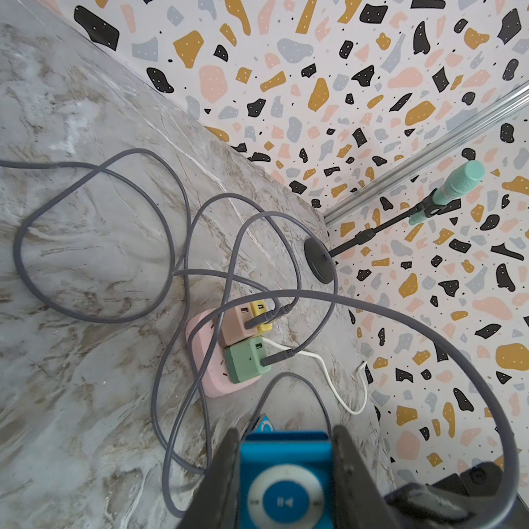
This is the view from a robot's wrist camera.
**Question:** I'm about to grab the green charger at 244,355. How wide is it?
**Answer:** About 0.05 metres.

**Question:** What distance is the pink power block at 218,384 from the camera at?
**Answer:** About 0.33 metres.

